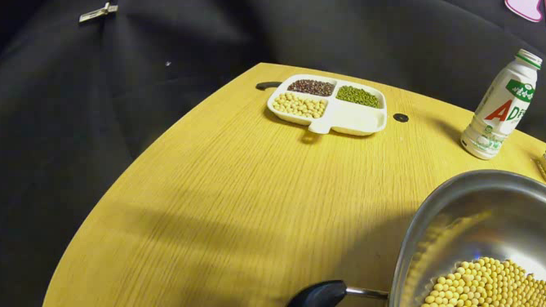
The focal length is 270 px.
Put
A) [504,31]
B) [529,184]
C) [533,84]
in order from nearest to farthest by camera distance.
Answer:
[529,184]
[533,84]
[504,31]

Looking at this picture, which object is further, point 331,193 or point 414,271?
point 331,193

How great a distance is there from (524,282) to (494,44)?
0.59m

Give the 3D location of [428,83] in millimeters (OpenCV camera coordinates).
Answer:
(343, -204, 514)

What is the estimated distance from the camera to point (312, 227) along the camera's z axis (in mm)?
198

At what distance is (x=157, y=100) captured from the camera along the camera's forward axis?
1.999 feet

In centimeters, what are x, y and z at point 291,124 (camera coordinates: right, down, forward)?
(2.2, -4.1, 32.8)

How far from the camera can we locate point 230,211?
20.9 cm

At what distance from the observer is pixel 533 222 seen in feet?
0.45

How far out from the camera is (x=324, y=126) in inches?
11.65

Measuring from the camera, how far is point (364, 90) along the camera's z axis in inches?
16.05

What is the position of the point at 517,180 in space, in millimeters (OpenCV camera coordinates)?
(194, 15, 142)

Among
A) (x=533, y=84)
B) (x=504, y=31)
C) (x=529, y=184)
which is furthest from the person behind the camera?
(x=504, y=31)

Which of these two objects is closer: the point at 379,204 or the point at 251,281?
the point at 251,281

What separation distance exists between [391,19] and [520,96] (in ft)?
1.13

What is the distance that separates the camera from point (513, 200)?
0.471 ft

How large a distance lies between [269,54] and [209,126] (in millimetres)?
321

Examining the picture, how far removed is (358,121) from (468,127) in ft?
0.59

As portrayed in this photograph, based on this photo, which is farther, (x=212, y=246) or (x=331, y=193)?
(x=331, y=193)

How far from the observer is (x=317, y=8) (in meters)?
0.48

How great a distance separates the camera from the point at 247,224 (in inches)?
7.82

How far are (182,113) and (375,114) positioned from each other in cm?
50.0

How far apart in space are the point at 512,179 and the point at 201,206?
0.859 feet
